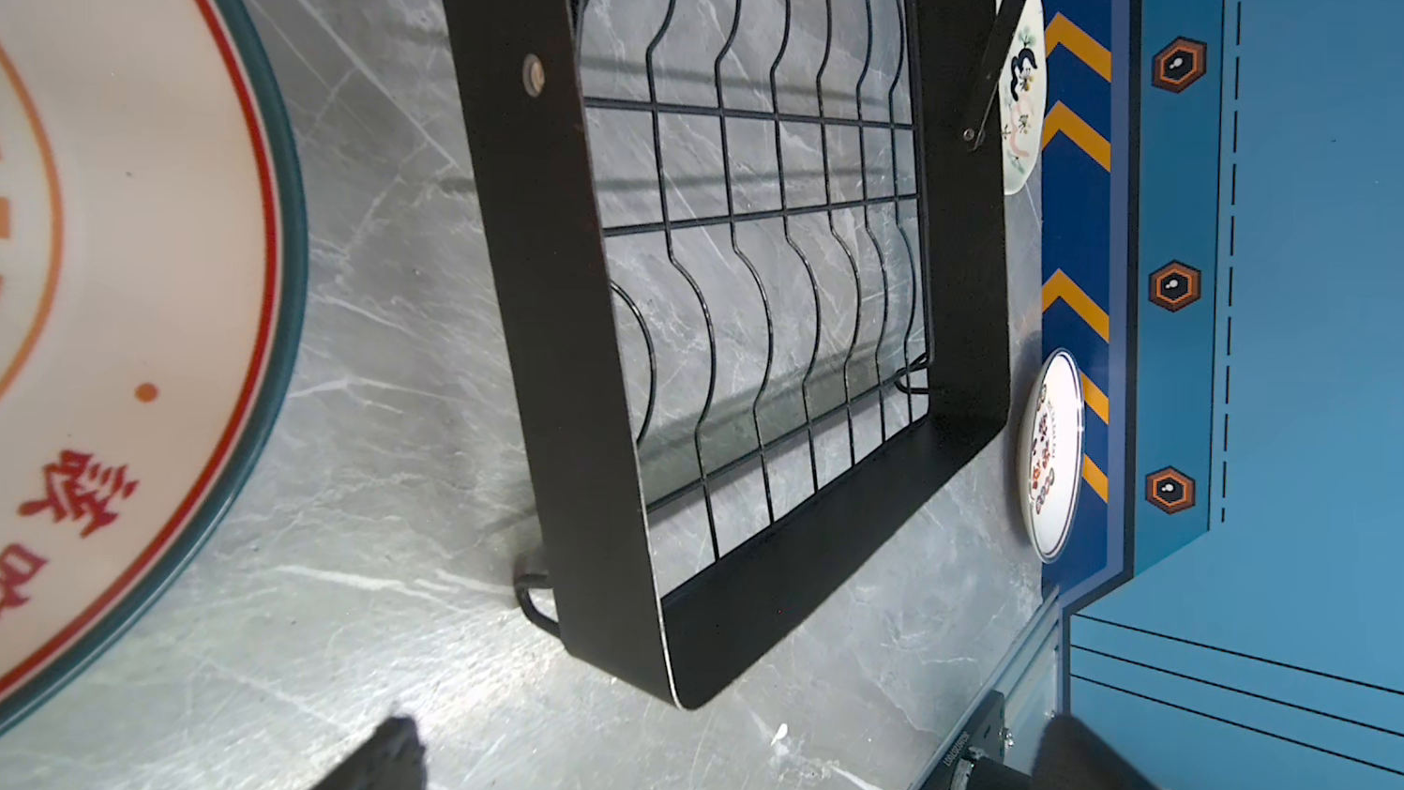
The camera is 19 cm above the table.
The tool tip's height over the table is 13 cm.
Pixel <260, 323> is 2 cm above the table.
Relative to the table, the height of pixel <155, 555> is 2 cm.
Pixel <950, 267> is 4 cm above the table.
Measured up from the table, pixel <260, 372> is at 2 cm.
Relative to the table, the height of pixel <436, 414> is 0 cm.
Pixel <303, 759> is 0 cm above the table.
